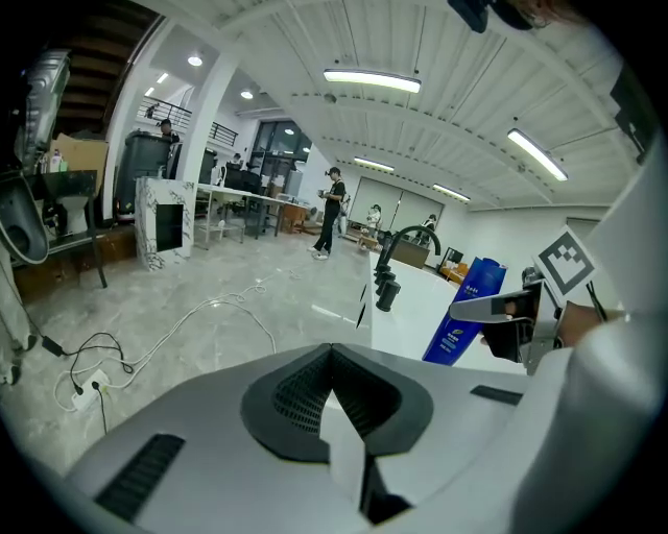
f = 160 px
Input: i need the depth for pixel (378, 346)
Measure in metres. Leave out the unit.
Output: 0.307
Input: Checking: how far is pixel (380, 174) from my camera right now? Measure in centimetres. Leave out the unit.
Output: 457.9
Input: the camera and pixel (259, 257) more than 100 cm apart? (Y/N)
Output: Y
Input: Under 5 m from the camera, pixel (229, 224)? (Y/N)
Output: Y
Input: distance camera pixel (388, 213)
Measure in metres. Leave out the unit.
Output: 4.781
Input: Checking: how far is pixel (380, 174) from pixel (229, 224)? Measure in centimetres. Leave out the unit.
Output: 466.2
